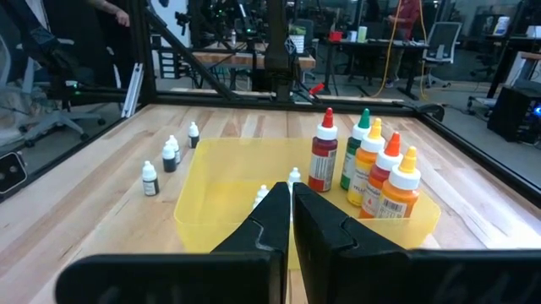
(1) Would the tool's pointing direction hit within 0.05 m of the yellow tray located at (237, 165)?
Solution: No
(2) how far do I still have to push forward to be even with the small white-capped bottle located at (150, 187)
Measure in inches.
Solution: Close to 9.2 in.
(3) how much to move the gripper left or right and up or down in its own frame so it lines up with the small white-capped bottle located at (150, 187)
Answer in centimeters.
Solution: The gripper should go 17.0 cm left and 12.1 cm down.
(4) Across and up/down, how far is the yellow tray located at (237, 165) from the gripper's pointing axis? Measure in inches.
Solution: The sideways and vertical offset from the gripper's axis to the yellow tray located at (237, 165) is 2.2 in left and 4.3 in down.
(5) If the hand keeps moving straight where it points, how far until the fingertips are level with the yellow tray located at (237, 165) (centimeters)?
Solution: About 27.9 cm, forward only.
